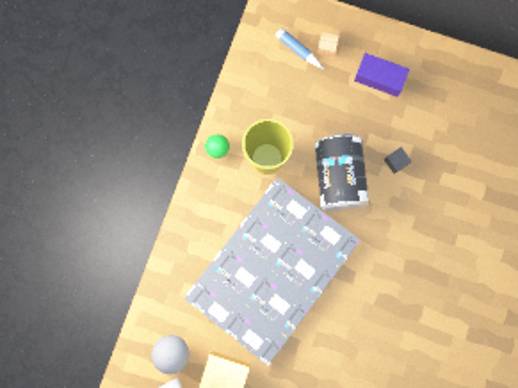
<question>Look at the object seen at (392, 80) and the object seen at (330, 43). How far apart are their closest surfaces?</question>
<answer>About 0.045 m</answer>
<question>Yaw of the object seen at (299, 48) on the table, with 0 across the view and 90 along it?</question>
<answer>About 42°</answer>
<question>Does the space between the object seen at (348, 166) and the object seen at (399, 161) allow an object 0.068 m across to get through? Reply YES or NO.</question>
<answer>NO</answer>
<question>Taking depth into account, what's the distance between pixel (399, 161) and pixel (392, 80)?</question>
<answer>About 0.130 m</answer>
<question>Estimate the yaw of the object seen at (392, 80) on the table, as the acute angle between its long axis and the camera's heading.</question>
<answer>About 67°</answer>
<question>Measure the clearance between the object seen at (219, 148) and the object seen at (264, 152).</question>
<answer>About 0.033 m</answer>
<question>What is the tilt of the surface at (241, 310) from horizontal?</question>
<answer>About 0°</answer>
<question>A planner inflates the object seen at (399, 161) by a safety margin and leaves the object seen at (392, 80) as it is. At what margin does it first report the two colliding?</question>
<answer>About 0.089 m</answer>
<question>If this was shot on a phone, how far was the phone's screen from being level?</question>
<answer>About 8°</answer>
